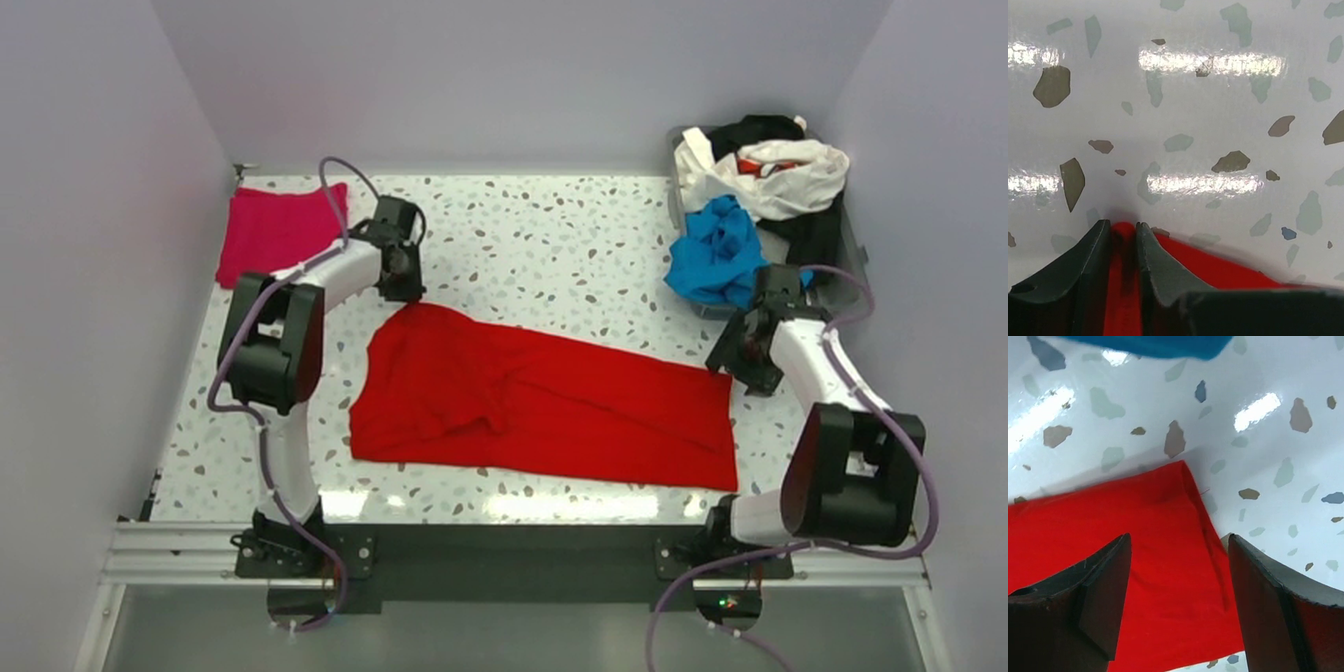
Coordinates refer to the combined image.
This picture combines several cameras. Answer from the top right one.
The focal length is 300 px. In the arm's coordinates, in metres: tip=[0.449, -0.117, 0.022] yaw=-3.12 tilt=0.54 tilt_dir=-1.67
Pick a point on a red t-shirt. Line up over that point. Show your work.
Red t-shirt: pixel (1122, 298)
Where the gripper would land: (1122, 224)
Error right in the image ≈ -0.001 m
Error up in the image ≈ -0.037 m
Image right, in the arm's axes = (cos(yaw), sin(yaw)) = (cos(-3.12), sin(-3.12)) = (-1.000, -0.022)
Image up, in the arm's axes = (-sin(yaw), cos(yaw)) = (0.022, -1.000)
Move = error right * image right + error up * image up = -0.001 * (-1.000, -0.022) + (-0.037) * (0.022, -1.000) = (0.000, 0.037) m
New position = tip + move = (0.449, -0.117) + (0.000, 0.037) = (0.449, -0.080) m
Length of the move = sqrt(0.000^2 + 0.037^2) = 0.037 m
Already lined up (within 0.02 m)? 0.037 >= 0.02, so no
